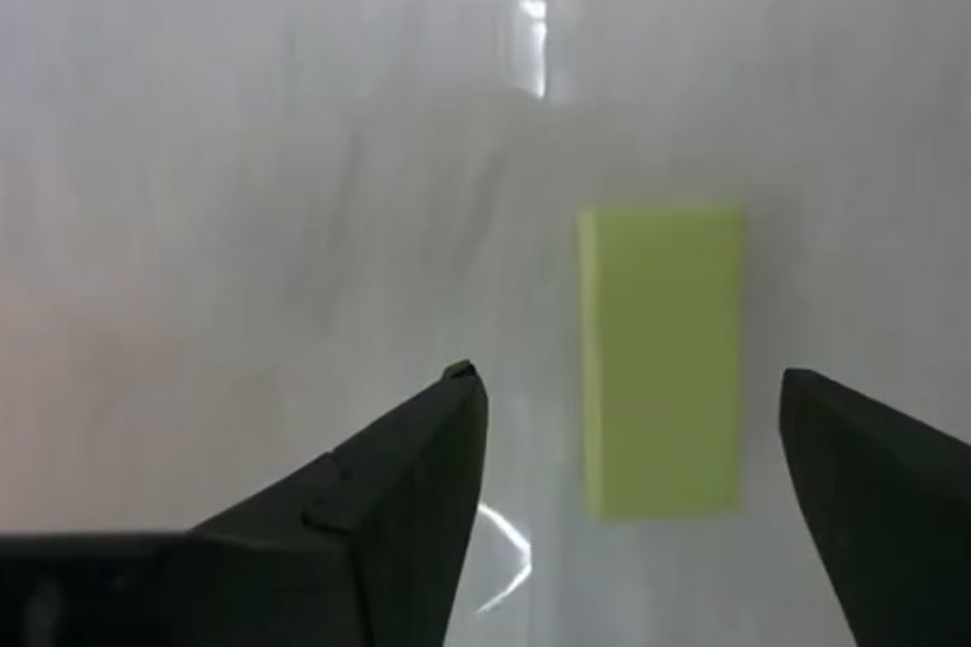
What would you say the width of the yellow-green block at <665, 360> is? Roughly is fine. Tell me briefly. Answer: The real width of the yellow-green block at <665, 360> is roughly 3 centimetres.
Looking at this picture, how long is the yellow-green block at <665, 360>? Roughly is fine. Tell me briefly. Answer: At its longest, the yellow-green block at <665, 360> measures roughly 6 centimetres.
